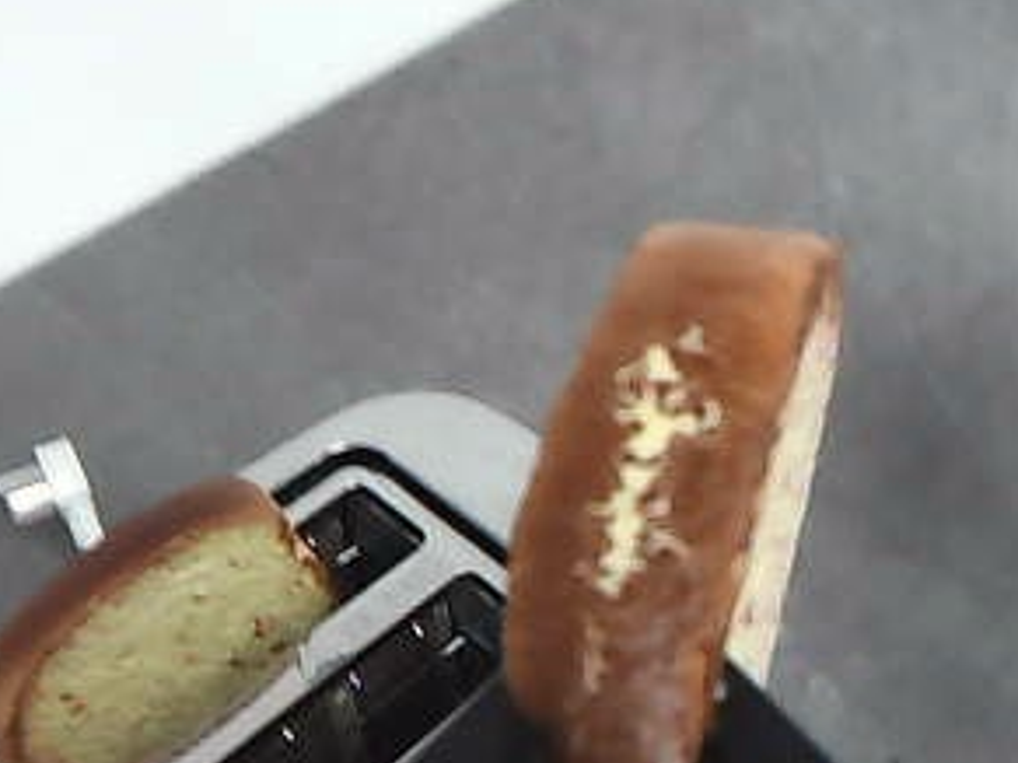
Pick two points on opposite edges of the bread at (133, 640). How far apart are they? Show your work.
Actual size: about 6.3 cm
Edges: (75, 567), (206, 731)
Apparent size = sqrt((206 - 75)^2 + (731 - 567)^2) = 210 px
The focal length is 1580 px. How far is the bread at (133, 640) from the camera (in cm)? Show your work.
Distance = focal length * actual size / apparent size = 1580 * 6.3 / 210 = 47.4 cm
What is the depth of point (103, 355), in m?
0.83
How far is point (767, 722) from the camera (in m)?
0.11
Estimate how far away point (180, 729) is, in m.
0.46
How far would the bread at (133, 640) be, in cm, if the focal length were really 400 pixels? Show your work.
Distance = focal length * actual size / apparent size = 400 * 6.3 / 210 = 12.0 cm
